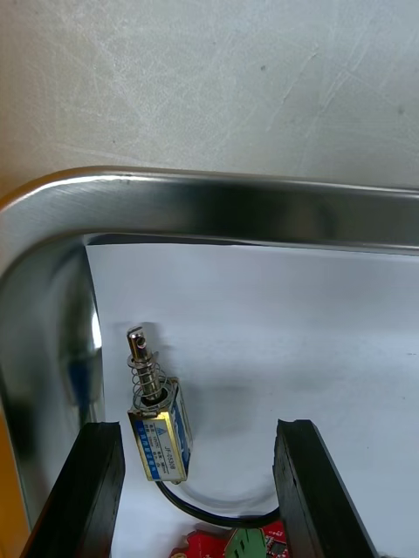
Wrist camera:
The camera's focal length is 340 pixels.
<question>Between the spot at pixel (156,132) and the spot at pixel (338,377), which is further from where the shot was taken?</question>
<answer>spot at pixel (338,377)</answer>
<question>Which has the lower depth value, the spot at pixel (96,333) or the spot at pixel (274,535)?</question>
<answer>spot at pixel (96,333)</answer>
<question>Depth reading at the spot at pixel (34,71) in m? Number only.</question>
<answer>0.083</answer>
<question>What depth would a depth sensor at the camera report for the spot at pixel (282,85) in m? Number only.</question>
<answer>0.084</answer>
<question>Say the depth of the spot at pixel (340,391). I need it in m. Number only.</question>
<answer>0.116</answer>
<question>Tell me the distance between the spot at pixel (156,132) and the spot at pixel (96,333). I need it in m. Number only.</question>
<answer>0.062</answer>
